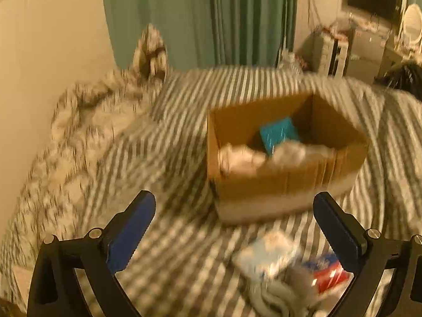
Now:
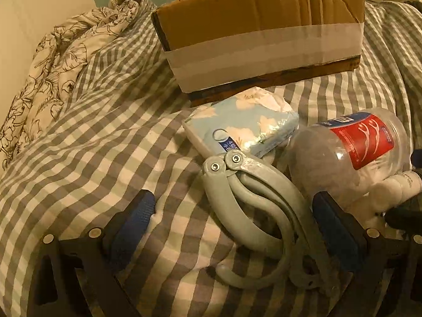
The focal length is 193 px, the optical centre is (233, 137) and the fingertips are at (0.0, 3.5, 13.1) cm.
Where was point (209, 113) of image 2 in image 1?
[249, 252]
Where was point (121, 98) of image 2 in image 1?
[164, 209]
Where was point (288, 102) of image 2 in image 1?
[294, 235]
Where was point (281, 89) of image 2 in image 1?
[291, 225]
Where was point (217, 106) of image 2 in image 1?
[253, 246]
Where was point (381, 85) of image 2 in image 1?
[364, 204]
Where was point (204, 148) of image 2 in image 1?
[248, 275]
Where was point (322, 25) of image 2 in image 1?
[329, 183]
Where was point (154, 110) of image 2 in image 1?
[195, 224]
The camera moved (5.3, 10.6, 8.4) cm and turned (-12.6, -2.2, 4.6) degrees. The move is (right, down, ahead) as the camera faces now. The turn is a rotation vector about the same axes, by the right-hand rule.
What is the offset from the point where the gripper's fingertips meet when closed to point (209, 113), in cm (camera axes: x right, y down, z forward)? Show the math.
Match in image 1: (249, 252)
Lens distortion: too large to triangulate
Depth by eye ≈ 13.3 cm
Right of the camera = (x - centre x) · depth / focal length = (209 - 233) · 13.3 / 193 = -1.7 cm
Down from the camera = (y - centre y) · depth / focal length = (113 - 137) · 13.3 / 193 = -1.7 cm
From the fingertips = (right, down, depth) - fingertips = (-1.7, -1.7, 13.3) - (0.0, 3.5, 13.1) = (-1.7, -5.2, 0.2) cm
Would closing now pinch that exact spot? no
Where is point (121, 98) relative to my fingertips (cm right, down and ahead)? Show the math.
Match in image 1: (164, 209)
Lens distortion: too large to triangulate
Depth by eye ≈ 21.1 cm
Right of the camera ≈ -14.3 cm
Down from the camera ≈ -4.9 cm
From the fingertips = (right, down, depth) - fingertips = (-14.3, -4.9, 21.1) - (0.0, 3.5, 13.1) = (-14.3, -8.4, 8.0) cm
Would closing now pinch that exact spot? no
